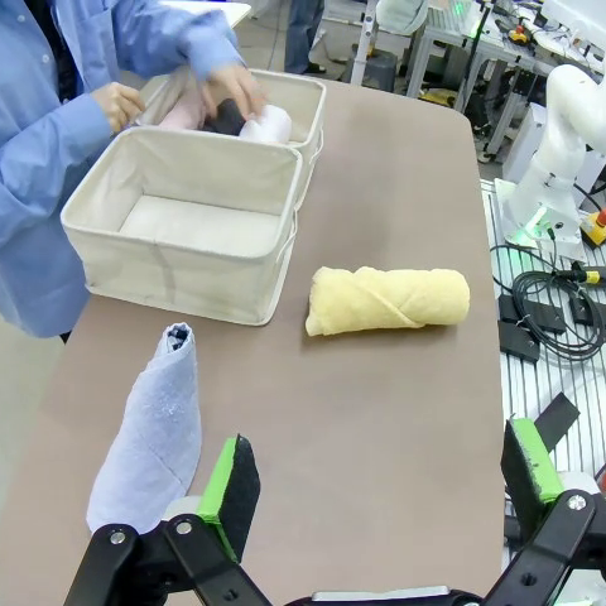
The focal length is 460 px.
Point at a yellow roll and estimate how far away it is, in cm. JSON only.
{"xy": [366, 299], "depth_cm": 57.3}
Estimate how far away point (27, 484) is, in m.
0.43
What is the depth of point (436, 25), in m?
1.92
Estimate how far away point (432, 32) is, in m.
1.91
